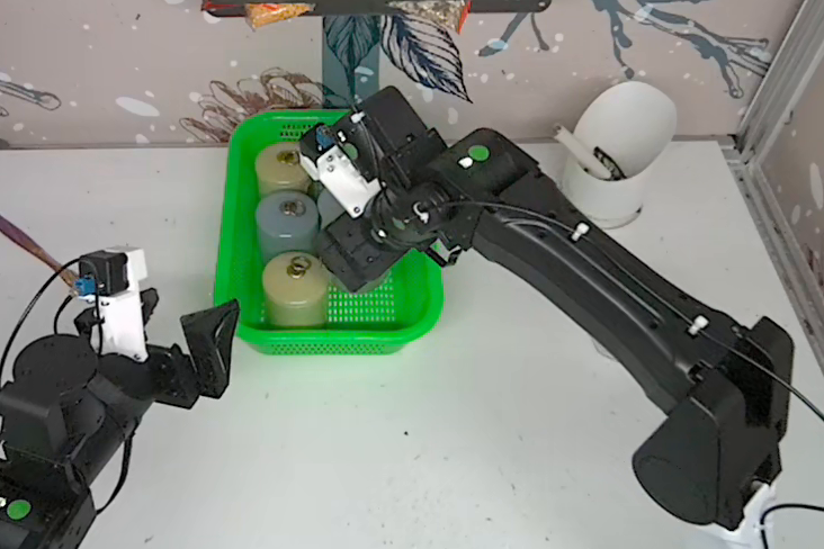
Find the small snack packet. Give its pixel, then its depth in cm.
(454, 14), 91.0 cm
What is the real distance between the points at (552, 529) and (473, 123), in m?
0.609
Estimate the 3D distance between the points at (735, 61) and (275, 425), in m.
0.851
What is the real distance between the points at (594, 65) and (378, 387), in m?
0.585
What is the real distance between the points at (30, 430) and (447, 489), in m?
0.504
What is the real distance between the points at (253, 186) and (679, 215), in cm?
59.6
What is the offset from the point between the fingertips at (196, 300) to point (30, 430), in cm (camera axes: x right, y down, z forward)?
-7.9, 6.4, -21.2
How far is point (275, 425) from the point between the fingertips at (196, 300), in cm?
25.5
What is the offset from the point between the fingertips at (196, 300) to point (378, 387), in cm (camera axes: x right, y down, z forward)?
18.5, 12.5, 21.0
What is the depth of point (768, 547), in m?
0.578
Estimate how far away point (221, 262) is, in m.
0.978
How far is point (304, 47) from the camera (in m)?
1.163
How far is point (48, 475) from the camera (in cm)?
57.9
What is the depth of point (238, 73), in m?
1.195
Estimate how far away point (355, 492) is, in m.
0.895
